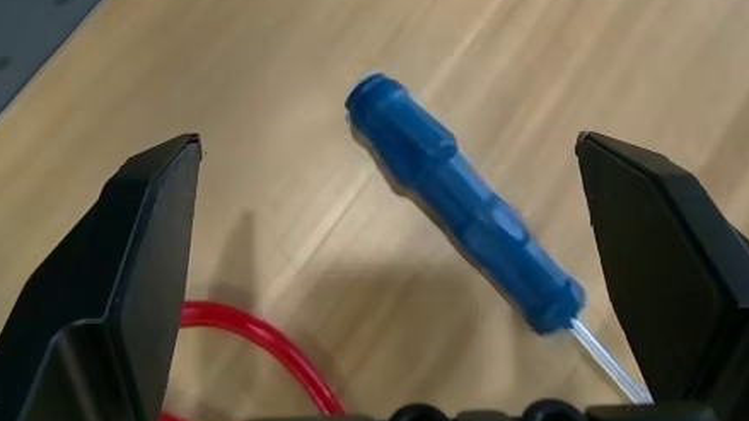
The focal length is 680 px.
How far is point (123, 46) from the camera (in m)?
0.209
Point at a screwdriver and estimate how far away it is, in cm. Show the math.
Pixel: (415, 147)
Edges: (360, 84), (624, 395)
Span in the image = √((624 − 360)² + (395 − 84)²) = 408 px
Actual span ≈ 11.3 cm
Distance from the camera = focal length × actual span ÷ span in the image = 680 × 11.3 ÷ 408 = 18.8 cm
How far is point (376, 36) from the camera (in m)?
0.209
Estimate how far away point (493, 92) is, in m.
0.205
